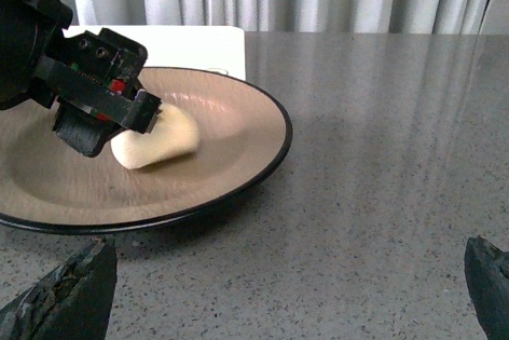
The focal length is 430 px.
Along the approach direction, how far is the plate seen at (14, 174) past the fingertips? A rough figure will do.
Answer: about 6 inches
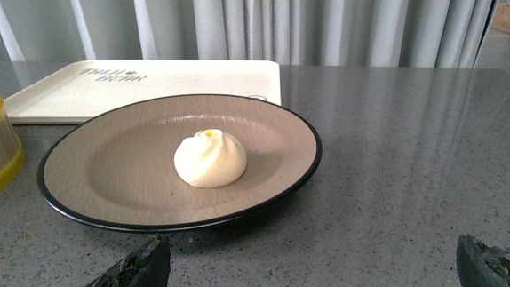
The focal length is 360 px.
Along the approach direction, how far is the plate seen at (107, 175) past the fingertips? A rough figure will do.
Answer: about 7 inches
